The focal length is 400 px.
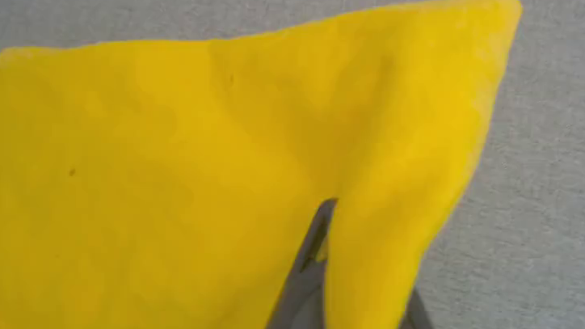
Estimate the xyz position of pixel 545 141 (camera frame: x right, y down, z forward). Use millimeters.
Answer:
(107, -10, 159)

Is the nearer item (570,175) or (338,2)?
(570,175)

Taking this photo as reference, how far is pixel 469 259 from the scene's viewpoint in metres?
0.150

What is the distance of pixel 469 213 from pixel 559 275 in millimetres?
41

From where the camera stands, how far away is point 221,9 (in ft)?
0.684

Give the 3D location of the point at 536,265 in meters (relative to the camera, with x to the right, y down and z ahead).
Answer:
(0.095, 0.039, 0.145)

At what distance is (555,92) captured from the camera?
16.6 centimetres

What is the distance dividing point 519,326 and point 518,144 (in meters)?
0.073

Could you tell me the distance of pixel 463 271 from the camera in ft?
0.489

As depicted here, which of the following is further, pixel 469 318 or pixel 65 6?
pixel 65 6

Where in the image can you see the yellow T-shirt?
(140,208)

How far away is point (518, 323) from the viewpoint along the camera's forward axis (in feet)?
0.460

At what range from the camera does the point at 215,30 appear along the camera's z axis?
204 millimetres

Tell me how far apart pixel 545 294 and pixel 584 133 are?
2.79 inches

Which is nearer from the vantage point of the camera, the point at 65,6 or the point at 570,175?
the point at 570,175

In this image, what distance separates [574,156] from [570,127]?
0.044 feet

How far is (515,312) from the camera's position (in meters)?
0.141

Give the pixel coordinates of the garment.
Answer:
(140, 168)

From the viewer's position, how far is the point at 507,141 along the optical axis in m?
0.162
